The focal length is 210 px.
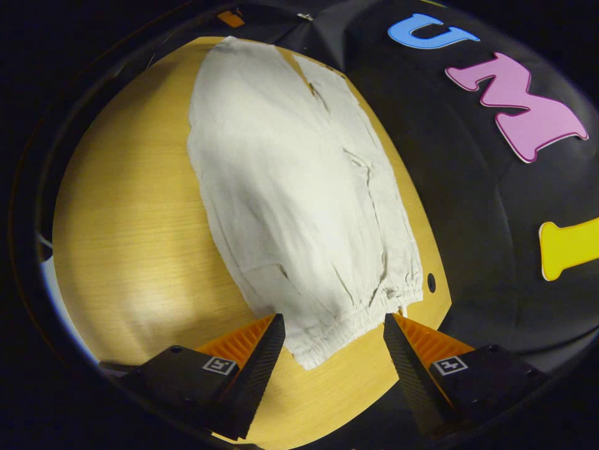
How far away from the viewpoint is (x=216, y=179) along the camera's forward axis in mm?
177

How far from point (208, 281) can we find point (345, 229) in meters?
0.171

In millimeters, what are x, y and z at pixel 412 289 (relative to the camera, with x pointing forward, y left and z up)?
(276, -184, -122)

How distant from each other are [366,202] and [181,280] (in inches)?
10.93

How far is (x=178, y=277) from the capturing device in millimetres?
134

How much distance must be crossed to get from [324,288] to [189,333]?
0.140 m

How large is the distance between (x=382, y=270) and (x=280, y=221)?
164 millimetres

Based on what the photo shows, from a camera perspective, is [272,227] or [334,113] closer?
[272,227]

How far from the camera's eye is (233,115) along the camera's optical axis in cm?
20.3

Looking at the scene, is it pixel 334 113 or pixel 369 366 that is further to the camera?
pixel 334 113

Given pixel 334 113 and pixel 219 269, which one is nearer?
pixel 219 269

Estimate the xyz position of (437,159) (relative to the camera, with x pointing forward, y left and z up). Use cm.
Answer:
(40.6, -35.6, 20.6)

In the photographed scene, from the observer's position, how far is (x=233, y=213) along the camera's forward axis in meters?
0.175

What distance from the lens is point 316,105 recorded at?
0.337m

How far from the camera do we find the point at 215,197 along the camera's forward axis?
0.172 m

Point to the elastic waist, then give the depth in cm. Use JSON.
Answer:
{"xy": [349, 328], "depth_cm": 18.6}

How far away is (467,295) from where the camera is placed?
378 millimetres

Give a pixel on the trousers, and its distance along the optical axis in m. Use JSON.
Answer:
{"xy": [282, 180], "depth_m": 0.214}

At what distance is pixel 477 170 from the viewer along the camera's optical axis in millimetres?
314
